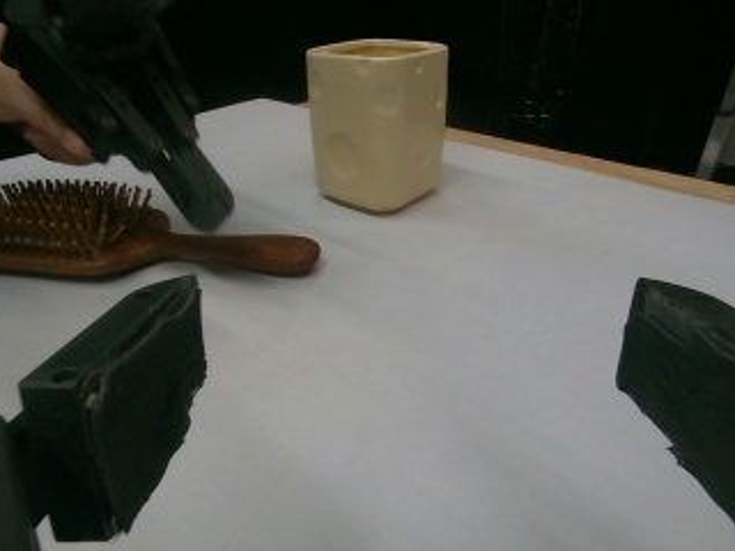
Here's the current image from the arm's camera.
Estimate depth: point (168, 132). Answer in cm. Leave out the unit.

25.7

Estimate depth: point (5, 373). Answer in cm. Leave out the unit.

23.5

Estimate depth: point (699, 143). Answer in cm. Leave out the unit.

148.9

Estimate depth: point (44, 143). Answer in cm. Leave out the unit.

27.7

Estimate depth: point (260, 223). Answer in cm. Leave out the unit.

36.5

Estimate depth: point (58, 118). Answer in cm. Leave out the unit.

25.8

